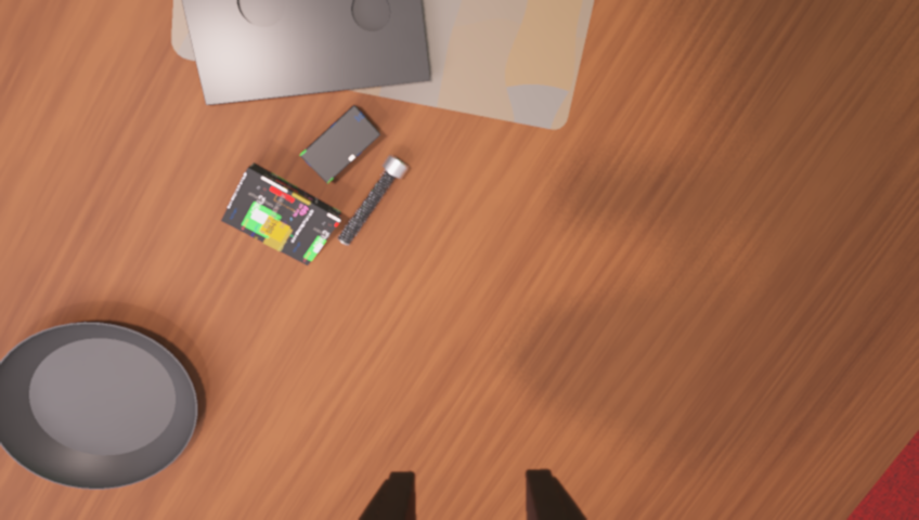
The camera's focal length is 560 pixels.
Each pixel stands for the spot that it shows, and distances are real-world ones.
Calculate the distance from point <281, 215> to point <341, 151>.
67 mm
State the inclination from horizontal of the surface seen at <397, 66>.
0 deg
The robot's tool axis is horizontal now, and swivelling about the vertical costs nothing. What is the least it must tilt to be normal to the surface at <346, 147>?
90 deg
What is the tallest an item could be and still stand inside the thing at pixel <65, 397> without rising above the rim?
17 mm
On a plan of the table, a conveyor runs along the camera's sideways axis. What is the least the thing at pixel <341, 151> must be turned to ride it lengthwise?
41 deg
